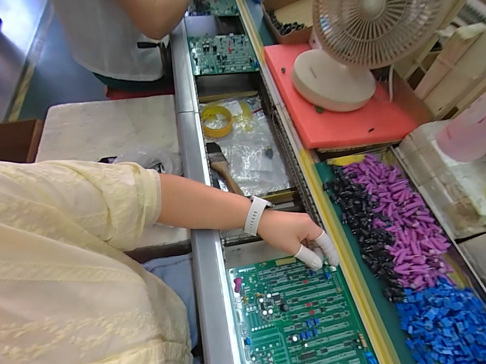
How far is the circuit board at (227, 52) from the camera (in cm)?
69.4
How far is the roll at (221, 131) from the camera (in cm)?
66.0
